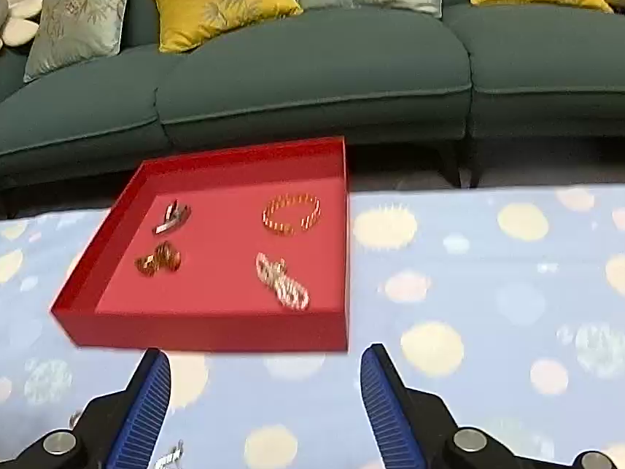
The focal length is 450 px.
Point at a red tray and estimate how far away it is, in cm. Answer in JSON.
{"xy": [235, 193], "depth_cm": 51.2}
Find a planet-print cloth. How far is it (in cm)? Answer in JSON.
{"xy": [532, 335], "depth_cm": 28.4}
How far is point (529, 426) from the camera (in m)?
0.233
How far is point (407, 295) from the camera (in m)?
0.345
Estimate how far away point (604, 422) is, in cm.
21.3
